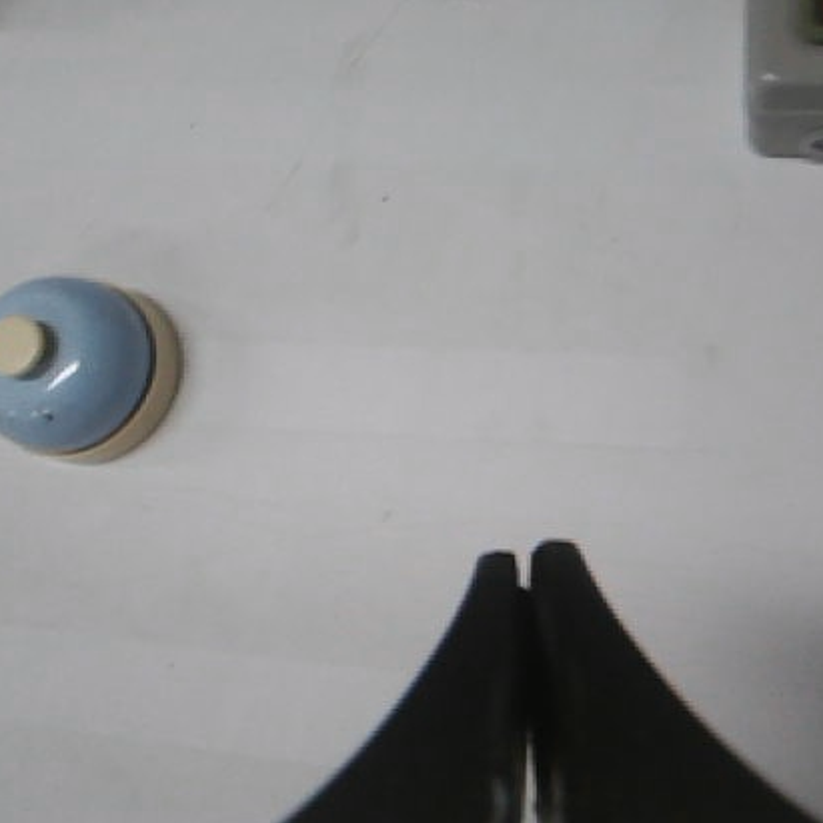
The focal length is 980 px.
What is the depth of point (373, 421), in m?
0.325
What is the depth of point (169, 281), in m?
0.348
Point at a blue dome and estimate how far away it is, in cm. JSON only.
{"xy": [79, 387], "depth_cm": 30.8}
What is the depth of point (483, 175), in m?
0.342
